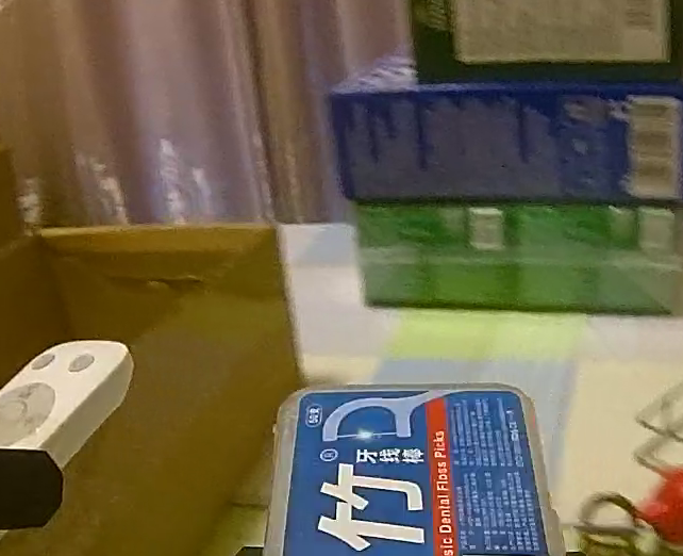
- Depth estimate for point <564, 225>, please.
- 60 centimeters
- How far away does point <89, 12> sit from the point where this was shot?
- 173 centimeters
- What distance is point <138, 70> from the camera at?
- 178 centimeters
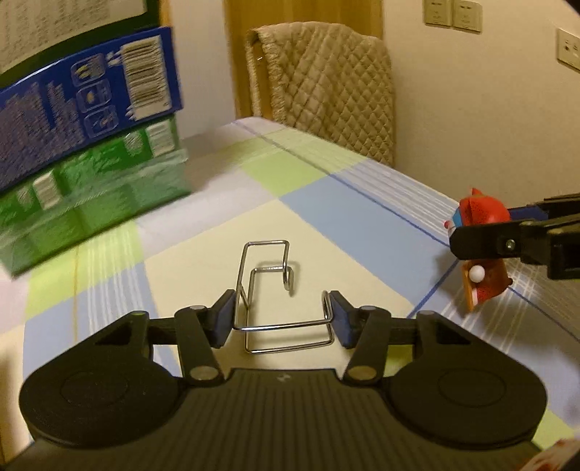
- Depth estimate for point <447, 247>, please.
- 21 centimeters
- How far away does point <182, 294> sit from the point where this was shot?
- 19 centimeters
- What distance is point <291, 239> from the camera at?
- 23 centimeters
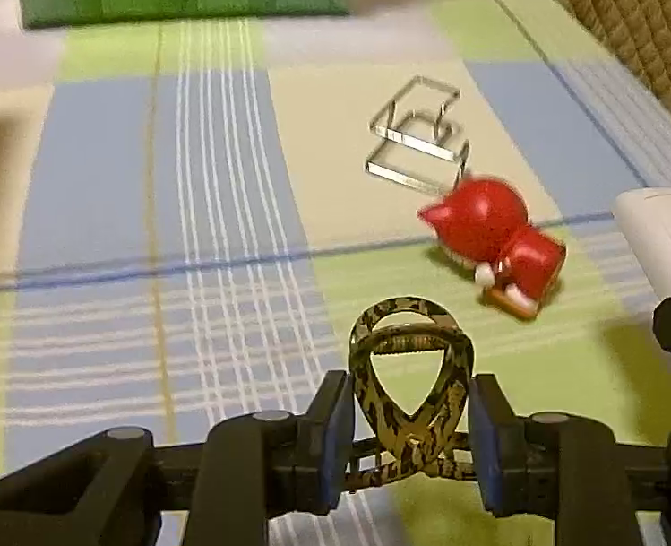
- Depth estimate for point <467, 312>, please.
- 31 centimeters
- How far away does point <50, 309> sit from the point where this was shot?
- 29 centimeters
- What distance is point <98, 92> from the camera at?
- 41 centimeters
